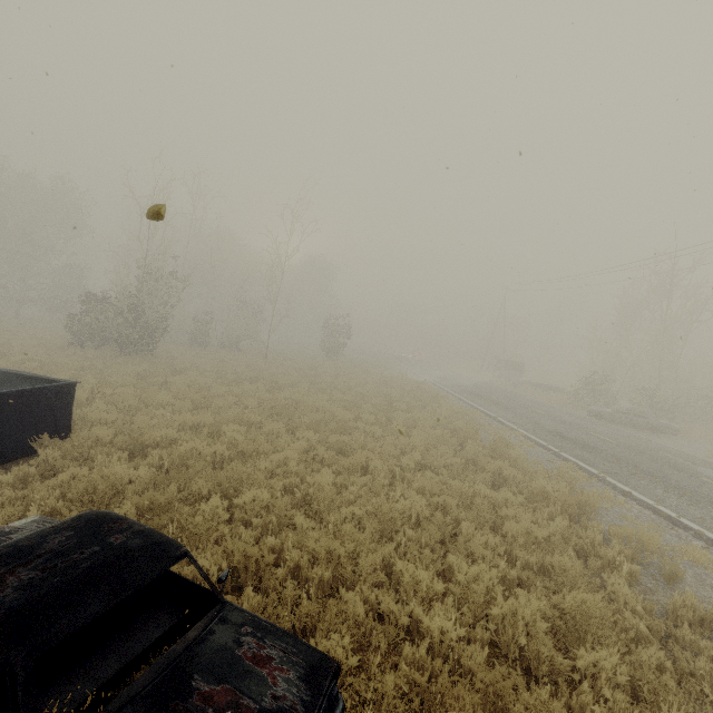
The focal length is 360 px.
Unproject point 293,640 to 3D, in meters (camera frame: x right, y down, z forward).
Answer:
(-0.54, 2.45, 3.08)

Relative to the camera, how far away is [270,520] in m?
5.98

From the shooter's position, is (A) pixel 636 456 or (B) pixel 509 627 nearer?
(B) pixel 509 627

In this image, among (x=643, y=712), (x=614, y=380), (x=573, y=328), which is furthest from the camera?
(x=573, y=328)

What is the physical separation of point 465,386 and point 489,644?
24820mm

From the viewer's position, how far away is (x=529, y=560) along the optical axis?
5848 mm

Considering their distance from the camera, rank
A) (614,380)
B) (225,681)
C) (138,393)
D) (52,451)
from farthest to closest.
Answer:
1. (614,380)
2. (138,393)
3. (52,451)
4. (225,681)

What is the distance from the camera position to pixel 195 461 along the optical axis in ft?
25.6

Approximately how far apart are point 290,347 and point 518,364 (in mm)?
26317

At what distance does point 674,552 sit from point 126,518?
30.7 ft

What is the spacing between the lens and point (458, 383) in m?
29.2

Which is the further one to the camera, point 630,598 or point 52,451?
point 52,451

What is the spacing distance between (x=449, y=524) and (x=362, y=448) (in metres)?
3.26

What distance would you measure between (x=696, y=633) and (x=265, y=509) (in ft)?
20.9

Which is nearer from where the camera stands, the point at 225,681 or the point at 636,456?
the point at 225,681

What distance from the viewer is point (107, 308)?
2130 cm

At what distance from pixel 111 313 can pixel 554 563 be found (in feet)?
72.0

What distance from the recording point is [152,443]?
28.4 feet

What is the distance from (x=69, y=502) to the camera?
18.5 ft

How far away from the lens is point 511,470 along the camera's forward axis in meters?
8.93

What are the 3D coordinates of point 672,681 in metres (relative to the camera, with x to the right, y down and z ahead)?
(3.14, 3.23, 3.55)

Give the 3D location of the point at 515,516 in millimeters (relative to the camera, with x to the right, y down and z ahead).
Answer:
(3192, 3214, 7168)
